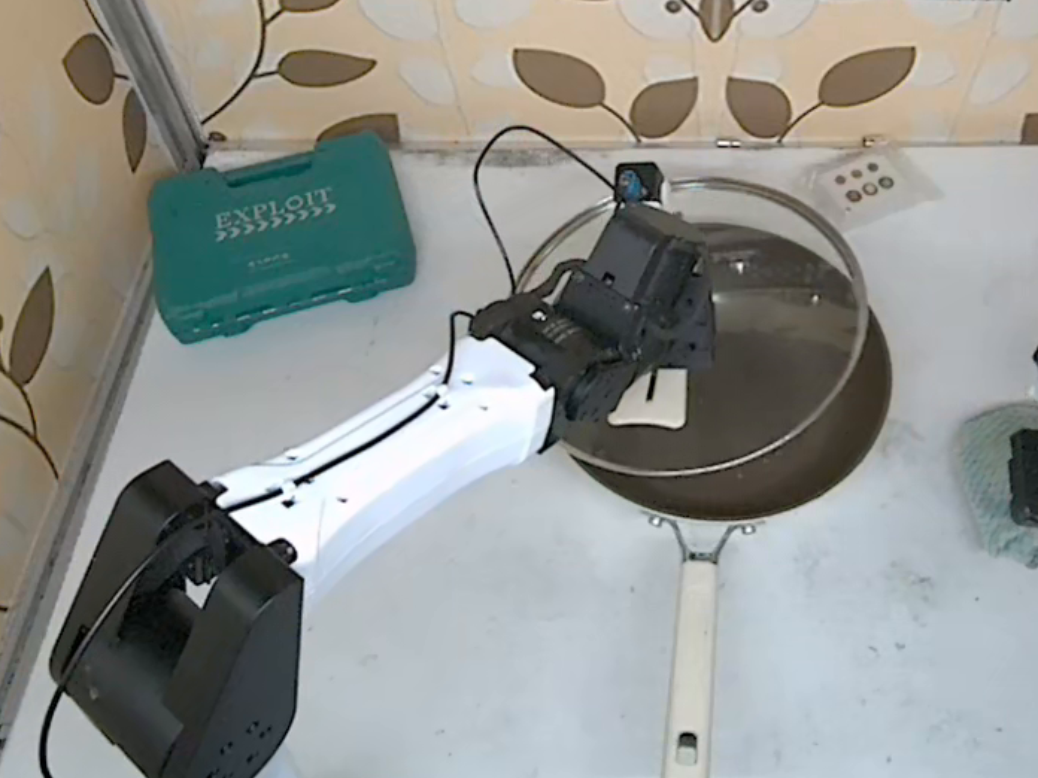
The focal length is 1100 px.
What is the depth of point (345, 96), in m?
1.207
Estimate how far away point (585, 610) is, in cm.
89.8
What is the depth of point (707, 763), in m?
0.712
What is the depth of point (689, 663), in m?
0.766
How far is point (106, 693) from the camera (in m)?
0.471
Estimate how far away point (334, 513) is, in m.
0.487
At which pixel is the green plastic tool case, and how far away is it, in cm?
(251, 239), 108.5 cm
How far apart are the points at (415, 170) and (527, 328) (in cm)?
65.1
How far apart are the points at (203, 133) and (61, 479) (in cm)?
42.3
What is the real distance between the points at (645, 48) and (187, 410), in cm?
58.2
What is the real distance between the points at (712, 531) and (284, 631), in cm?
46.1
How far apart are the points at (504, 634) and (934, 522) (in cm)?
37.5
